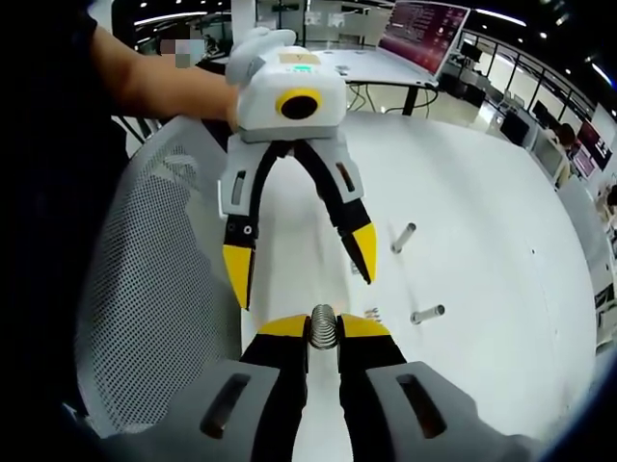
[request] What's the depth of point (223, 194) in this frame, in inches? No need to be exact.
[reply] 5 inches
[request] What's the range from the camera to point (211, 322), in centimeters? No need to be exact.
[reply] 21 centimeters
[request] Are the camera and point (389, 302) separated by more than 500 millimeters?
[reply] No
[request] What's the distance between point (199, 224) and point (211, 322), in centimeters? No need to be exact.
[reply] 13 centimeters
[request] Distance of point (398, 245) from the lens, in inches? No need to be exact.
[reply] 10 inches
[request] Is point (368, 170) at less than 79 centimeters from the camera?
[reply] Yes
